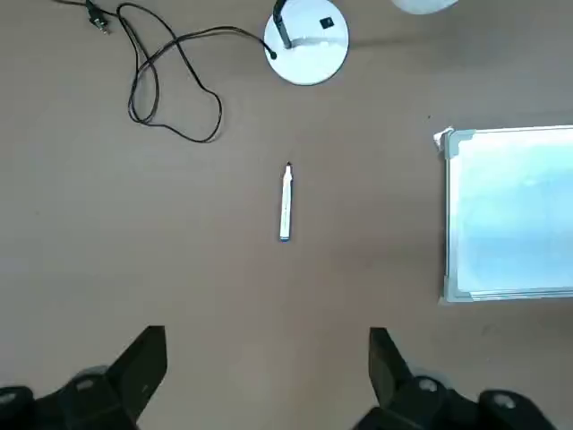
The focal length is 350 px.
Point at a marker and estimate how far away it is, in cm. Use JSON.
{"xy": [286, 202], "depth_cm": 60.4}
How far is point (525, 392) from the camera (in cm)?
63.4
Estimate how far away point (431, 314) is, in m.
0.623
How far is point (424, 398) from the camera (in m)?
0.090
